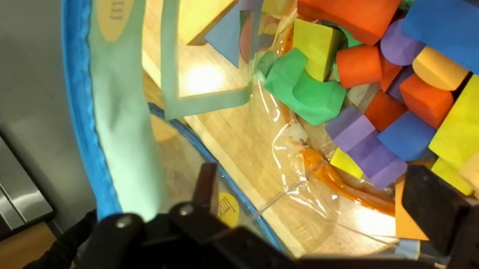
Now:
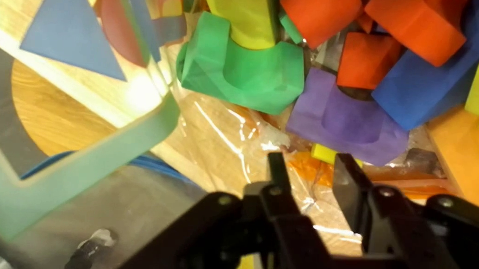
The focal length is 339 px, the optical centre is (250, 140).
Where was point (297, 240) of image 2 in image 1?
on the gripper
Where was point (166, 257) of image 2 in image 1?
on the gripper
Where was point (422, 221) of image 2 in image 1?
on the gripper
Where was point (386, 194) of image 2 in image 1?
on the gripper
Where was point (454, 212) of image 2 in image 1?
on the gripper
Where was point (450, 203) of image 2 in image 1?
on the gripper
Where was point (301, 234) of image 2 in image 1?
on the gripper
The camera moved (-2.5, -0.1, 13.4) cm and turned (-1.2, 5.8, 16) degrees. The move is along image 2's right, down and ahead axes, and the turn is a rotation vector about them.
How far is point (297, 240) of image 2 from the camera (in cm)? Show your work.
In image 1: it moves with the camera, so can't triangulate
Depth ≈ 9.2 cm
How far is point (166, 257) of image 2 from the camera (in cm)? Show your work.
In image 1: it moves with the camera, so can't triangulate
Depth ≈ 9.1 cm
